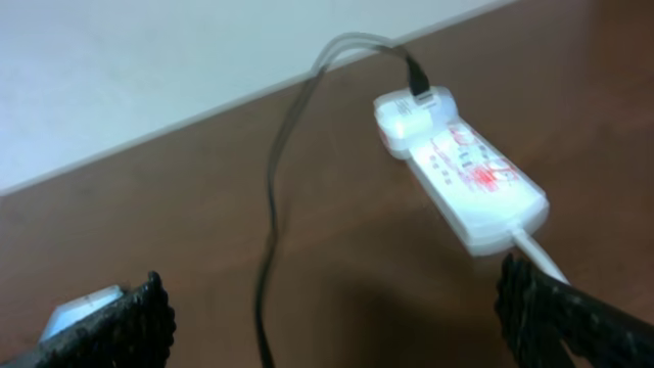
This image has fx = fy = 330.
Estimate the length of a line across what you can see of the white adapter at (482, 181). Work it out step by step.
Real size ~ 7.2 cm
Opposite edges: (442, 213), (509, 161)
Apparent size = sqrt((509 - 442)**2 + (213 - 161)**2) = 85 px
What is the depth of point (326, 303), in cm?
24.7
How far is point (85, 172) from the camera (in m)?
0.536
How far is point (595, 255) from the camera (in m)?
0.217
